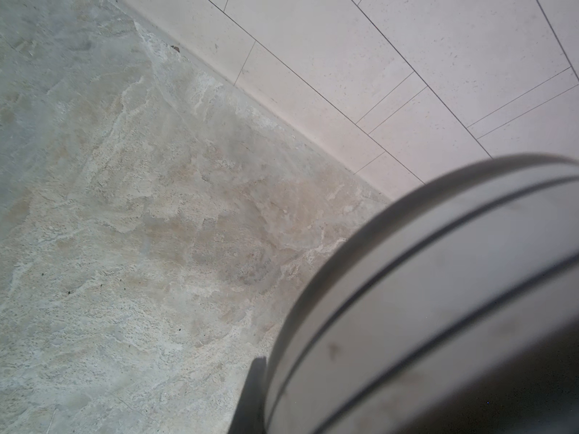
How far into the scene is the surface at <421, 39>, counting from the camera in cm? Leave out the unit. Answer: 39.8
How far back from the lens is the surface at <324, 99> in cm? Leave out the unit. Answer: 48.4
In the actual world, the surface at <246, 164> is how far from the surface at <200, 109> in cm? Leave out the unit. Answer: 10.8
